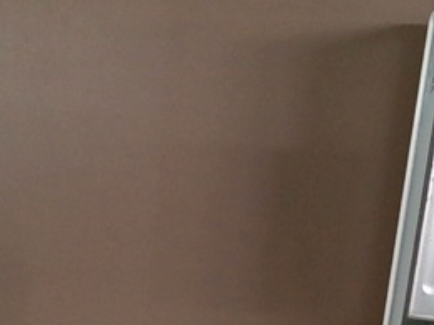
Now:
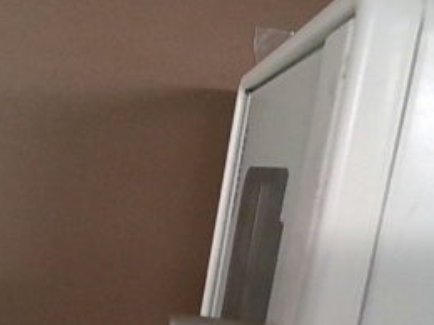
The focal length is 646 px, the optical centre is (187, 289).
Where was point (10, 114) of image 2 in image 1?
[286, 50]
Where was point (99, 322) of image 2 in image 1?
[339, 175]
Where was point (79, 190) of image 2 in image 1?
[327, 93]
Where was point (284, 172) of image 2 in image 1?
out of view
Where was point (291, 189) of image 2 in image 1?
out of view
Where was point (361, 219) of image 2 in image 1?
out of view
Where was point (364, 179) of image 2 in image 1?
out of view
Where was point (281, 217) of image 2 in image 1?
out of view
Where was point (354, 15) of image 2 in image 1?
out of view
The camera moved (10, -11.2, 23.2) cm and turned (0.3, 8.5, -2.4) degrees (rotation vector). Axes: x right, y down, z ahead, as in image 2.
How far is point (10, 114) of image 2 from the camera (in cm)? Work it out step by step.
Same point in image 1: (286, 50)
Lens distortion: small
Without the rotation = (286, 50) rotated by (-0.3, -8.5, 2.4) degrees = (199, 59)
Disparity in x = 199 - 10 = 189 px
Pixels from centre = 199 - 187 = 12 px
Depth = (focal length × move right - pixels from centre × move ahead) / disparity = (646 × 10 - 12 × 23.2) / 189 = (6460 - 278.4) / 189 = 6181.6 / 189 = 32.7 cm
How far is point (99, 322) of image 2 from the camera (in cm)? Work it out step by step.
Same point in image 1: (339, 175)
Lens distortion: small
Without the rotation = (339, 175) rotated by (-0.3, -8.5, 2.4) degrees = (245, 185)
Disparity in x = 245 - 99 = 146 px
Pixels from centre = 245 - 187 = 58 px
Depth = (focal length × move right - pixels from centre × move ahead) / disparity = (646 × 10 - 58 × 23.2) / 146 = (6460 - 1345.6) / 146 = 5114.4 / 146 = 35.0 cm
